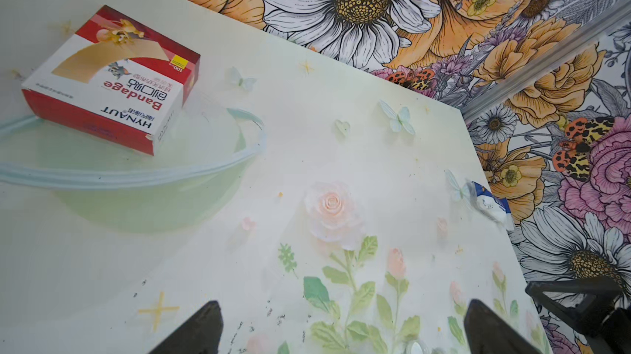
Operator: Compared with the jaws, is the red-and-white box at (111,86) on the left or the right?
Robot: Left
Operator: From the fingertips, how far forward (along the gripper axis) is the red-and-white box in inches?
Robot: About 8.1 inches
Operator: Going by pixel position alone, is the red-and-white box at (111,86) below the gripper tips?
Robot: No
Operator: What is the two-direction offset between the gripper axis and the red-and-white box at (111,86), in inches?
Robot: 9.6 inches left and 1.9 inches up
